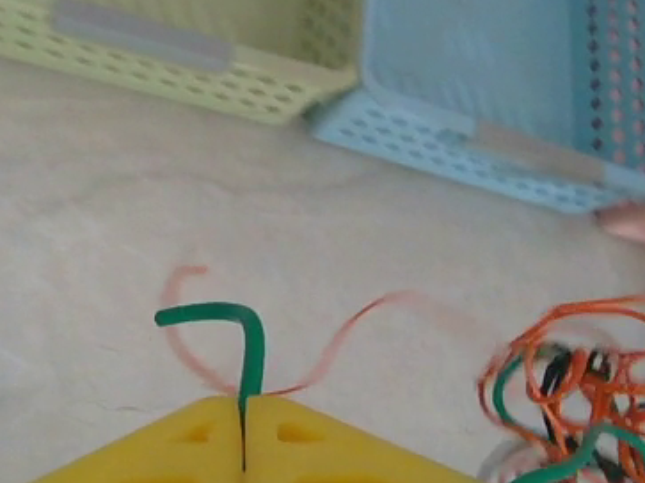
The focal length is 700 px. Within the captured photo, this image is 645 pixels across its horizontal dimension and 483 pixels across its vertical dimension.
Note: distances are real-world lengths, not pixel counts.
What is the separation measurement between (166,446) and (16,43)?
30.0 cm

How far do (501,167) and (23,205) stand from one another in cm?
25.6

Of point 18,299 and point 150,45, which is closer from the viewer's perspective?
point 150,45

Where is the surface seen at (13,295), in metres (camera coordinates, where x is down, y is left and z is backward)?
(0.026, 0.146, -0.318)

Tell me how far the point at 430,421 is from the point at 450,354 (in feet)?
0.129

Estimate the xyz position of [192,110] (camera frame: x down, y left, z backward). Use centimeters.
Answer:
(-7.2, 7.2, -37.7)

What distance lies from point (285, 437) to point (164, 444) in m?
0.014

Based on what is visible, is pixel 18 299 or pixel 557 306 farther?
pixel 557 306

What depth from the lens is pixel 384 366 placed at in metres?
0.392

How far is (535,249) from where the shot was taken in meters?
0.455

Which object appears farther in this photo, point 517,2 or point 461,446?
point 517,2

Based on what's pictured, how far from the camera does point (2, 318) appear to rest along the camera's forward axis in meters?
0.314

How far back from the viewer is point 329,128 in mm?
382

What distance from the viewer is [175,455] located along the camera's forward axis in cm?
7.5

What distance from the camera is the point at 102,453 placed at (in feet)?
0.244

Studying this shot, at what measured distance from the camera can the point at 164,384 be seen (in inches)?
13.37

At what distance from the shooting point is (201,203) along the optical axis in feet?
1.207

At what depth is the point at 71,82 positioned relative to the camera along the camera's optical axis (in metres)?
0.351

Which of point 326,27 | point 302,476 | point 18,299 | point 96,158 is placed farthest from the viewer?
point 326,27

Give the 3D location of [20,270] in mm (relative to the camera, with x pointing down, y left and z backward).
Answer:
(14, 144, -321)

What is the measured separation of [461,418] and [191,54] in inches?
9.74

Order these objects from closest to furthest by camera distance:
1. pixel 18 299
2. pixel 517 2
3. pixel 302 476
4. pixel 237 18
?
pixel 302 476
pixel 18 299
pixel 237 18
pixel 517 2
